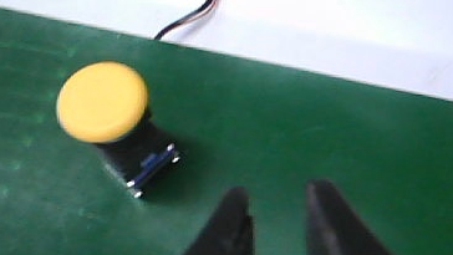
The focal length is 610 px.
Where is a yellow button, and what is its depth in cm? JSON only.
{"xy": [103, 101], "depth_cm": 26.0}
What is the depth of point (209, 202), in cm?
31.3
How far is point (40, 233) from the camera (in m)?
0.307
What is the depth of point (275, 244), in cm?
30.2
